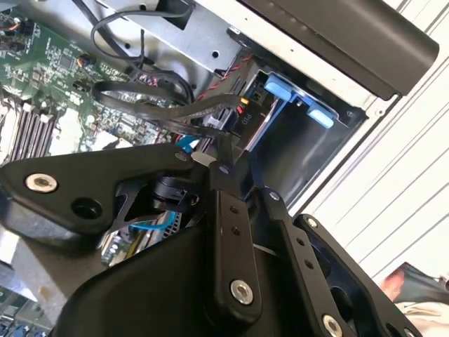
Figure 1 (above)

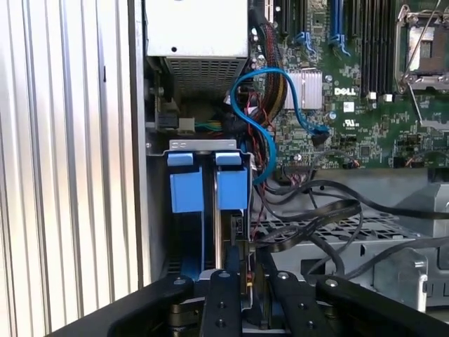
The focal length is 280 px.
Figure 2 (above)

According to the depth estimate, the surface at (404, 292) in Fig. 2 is 219 millimeters from the camera.
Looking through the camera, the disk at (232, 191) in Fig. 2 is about 186 millimeters away.
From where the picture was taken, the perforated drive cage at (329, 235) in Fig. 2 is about 281 millimeters away.
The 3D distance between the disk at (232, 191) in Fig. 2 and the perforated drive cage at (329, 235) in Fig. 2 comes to 149 millimeters.
